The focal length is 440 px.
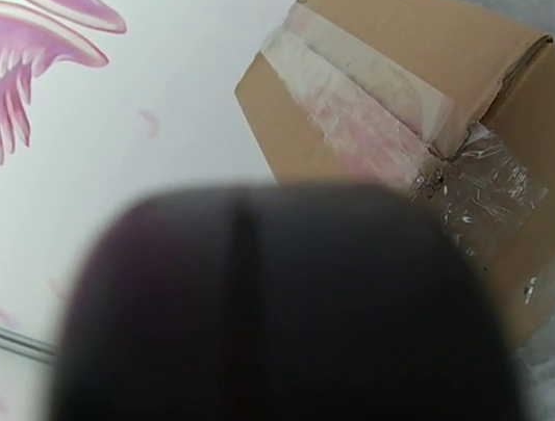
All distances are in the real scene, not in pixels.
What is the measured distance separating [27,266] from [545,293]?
0.651 meters

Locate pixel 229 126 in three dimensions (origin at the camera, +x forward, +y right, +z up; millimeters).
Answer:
(483, -53, 94)

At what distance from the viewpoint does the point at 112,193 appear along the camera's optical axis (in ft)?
1.709

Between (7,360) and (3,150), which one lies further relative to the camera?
(7,360)

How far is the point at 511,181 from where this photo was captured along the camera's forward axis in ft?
0.490

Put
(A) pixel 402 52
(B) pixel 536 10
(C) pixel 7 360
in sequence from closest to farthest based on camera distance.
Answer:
(A) pixel 402 52, (B) pixel 536 10, (C) pixel 7 360

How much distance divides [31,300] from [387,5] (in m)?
0.689

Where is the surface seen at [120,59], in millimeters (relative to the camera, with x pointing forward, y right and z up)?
(409, -161, 154)

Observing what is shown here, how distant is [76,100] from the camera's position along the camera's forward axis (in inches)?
16.92

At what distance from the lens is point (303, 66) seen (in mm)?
256

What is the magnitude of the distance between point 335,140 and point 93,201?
0.417m

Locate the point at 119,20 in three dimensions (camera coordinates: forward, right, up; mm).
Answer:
(381, -156, 187)

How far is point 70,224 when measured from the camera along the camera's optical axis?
54.2 cm

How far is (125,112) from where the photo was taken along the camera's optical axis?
451mm

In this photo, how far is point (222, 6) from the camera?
1.280 feet

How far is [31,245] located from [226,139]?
0.331 metres

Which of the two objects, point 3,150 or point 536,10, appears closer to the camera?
point 536,10

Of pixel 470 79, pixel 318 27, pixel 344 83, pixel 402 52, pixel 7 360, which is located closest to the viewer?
pixel 470 79

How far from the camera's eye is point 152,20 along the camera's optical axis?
1.272ft

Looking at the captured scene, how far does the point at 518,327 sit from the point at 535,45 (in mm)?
170

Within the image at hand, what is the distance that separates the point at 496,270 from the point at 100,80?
408mm

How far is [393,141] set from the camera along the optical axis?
0.165 metres
